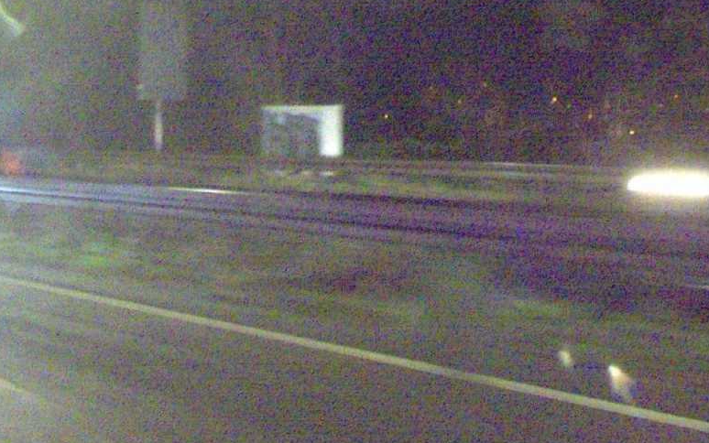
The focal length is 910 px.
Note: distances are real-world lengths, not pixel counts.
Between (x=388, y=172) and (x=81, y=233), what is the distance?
10.8 metres

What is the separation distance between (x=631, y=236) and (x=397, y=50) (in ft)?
86.7

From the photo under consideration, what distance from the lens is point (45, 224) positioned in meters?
11.1

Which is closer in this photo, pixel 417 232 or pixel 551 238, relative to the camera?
pixel 551 238

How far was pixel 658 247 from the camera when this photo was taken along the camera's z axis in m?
6.06

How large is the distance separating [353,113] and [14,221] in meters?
16.7

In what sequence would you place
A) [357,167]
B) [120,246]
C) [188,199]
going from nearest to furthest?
[188,199] < [120,246] < [357,167]

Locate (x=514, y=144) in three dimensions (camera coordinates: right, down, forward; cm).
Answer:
(389, -186, 2253)

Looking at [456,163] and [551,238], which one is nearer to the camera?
[551,238]

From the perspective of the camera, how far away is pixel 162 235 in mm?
9732

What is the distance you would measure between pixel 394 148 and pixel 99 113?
15.5m

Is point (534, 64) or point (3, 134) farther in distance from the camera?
point (3, 134)

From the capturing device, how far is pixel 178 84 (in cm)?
2834

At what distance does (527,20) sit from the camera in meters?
35.1

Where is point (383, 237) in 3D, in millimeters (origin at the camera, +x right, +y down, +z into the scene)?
(218, 116, 7279)

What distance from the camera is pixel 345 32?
25.8 m

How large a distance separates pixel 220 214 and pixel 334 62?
23.0 m

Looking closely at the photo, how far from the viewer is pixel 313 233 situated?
7.87 m

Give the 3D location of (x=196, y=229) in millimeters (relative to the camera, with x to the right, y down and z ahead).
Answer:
(-1655, 78, 9546)

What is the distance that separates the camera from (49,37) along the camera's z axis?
34.7 metres

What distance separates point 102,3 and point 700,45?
24.0m

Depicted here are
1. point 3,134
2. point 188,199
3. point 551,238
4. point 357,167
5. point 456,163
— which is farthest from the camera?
point 3,134

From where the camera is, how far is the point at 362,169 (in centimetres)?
2075
